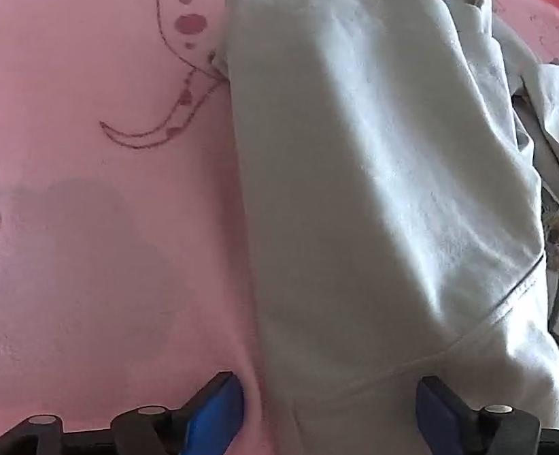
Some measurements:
Taking depth into account, what's the distance between pixel x=84, y=201 and pixel x=423, y=137? Give it in cm. Number only.
11.3
Taking depth into account, what's the distance between pixel x=26, y=116 and pixel x=451, y=226? Give it in cm. Number only.
15.1
Taking depth into account, what's the distance between pixel x=157, y=352 and pixel x=401, y=421? Give it in cm. Number only.
7.5
Find which of pixel x=401, y=421 and pixel x=423, y=137 lies farther from the camera.
pixel x=423, y=137
